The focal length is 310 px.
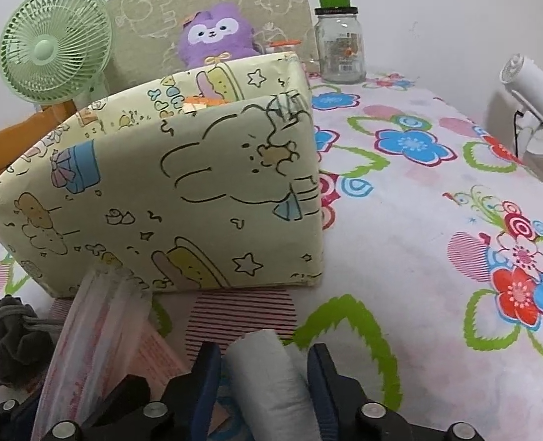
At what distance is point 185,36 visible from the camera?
49.4cm

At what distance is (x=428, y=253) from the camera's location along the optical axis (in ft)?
0.548

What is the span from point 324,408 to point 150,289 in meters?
0.121

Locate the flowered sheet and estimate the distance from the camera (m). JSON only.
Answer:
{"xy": [464, 332], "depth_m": 0.122}

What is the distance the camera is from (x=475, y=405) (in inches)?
3.65

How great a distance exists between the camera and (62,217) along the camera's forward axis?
5.01 inches

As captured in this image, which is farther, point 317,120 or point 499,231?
point 317,120

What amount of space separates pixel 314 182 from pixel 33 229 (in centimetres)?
15.1

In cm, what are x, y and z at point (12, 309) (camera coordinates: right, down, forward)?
(-17.1, 4.9, 14.1)

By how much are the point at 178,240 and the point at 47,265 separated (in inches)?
3.83

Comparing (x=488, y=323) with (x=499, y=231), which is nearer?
(x=488, y=323)

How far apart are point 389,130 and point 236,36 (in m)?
0.343

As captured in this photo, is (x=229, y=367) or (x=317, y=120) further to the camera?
(x=317, y=120)

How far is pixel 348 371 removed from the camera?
4.73 inches

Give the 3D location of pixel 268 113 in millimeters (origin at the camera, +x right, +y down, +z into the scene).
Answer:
(-1, -37, 101)

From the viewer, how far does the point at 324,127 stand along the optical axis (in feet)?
1.087

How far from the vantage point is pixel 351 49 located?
17.75 inches

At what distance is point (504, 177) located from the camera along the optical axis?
222 mm
